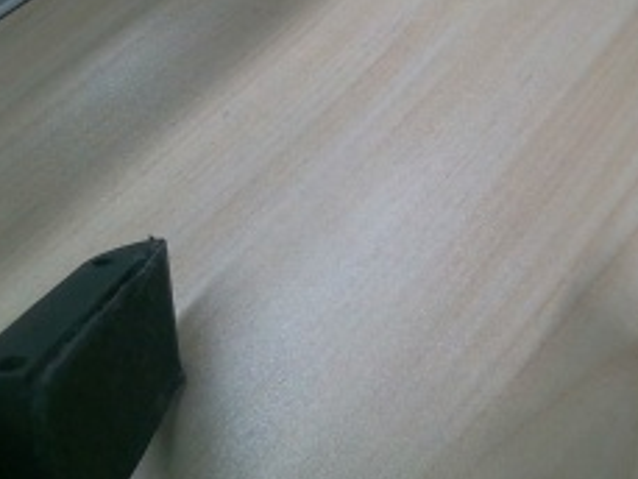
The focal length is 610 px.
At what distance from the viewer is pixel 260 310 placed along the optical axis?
0.107 meters

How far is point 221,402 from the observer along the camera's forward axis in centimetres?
10.0

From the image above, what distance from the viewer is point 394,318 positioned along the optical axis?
0.106m

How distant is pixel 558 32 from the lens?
135 mm

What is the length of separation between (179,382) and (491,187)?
0.222 feet

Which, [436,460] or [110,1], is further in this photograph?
[110,1]

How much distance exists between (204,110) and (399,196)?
45mm

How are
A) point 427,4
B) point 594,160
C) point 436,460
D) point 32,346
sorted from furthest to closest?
point 427,4
point 594,160
point 436,460
point 32,346

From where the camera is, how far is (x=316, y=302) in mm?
108

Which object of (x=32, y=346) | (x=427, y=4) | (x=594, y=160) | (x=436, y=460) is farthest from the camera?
(x=427, y=4)

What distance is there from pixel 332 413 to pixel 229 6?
0.315 feet

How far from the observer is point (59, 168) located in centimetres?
12.3

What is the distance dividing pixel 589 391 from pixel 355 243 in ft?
0.156

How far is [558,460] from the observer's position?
0.093 m

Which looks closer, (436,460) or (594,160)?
(436,460)

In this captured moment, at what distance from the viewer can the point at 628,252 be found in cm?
10.9

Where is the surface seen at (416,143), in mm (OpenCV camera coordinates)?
(20, -20, 122)

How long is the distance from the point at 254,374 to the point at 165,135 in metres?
0.054

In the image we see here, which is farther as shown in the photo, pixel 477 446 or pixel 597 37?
pixel 597 37

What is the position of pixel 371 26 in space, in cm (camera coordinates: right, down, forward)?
(1.2, -4.9, 13.8)

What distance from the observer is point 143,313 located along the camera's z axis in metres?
0.080

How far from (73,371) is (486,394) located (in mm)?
65

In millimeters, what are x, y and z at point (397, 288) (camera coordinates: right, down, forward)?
(14, 9, 108)
